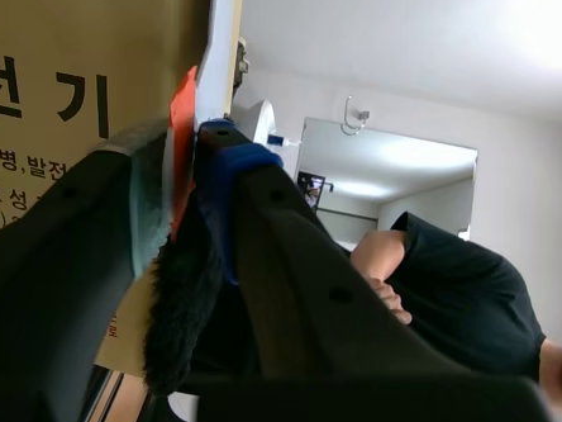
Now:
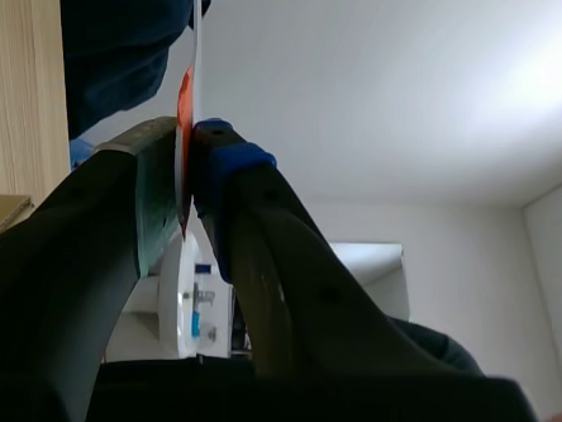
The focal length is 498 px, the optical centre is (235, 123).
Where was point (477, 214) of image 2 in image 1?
out of view
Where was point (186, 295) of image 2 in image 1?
hidden
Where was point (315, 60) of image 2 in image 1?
out of view
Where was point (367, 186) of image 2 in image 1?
[454, 89]
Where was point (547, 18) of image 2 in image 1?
out of view
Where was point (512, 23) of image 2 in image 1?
out of view
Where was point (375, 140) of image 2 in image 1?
[476, 38]
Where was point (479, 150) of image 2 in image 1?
out of view
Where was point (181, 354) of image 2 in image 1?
hidden
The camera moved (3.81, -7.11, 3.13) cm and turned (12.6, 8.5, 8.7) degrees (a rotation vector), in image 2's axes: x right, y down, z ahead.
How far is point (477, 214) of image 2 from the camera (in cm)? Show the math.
Match in image 1: out of view, so can't triangulate
Depth ≈ 243.7 cm
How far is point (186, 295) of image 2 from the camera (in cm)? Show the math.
Match in image 1: hidden, so can't triangulate
Depth ≈ 217.0 cm
